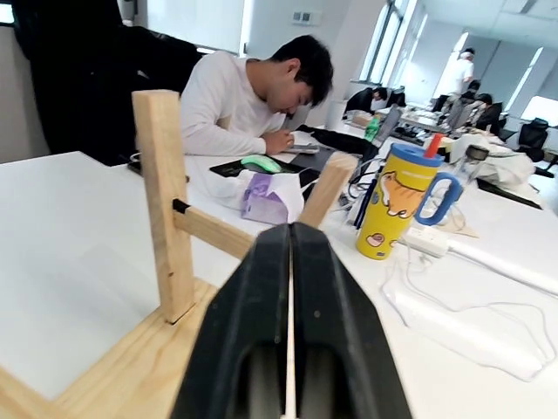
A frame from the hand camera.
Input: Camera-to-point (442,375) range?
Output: Estimated at 12 inches.
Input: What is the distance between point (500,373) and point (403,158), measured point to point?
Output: Straight line: 12 inches.
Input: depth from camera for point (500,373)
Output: Approximately 13 inches.
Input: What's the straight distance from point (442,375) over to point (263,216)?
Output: Close to 14 inches.
